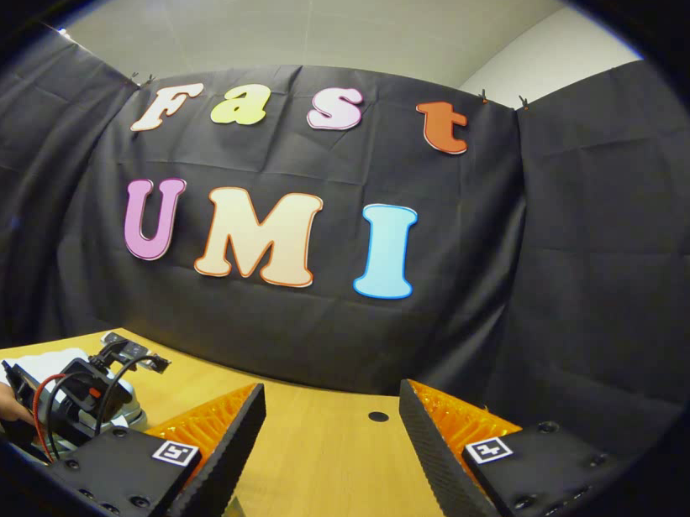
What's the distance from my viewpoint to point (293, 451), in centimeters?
about 40.4 cm
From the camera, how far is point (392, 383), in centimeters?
about 73.8 cm
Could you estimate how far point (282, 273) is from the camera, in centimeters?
about 72.8 cm
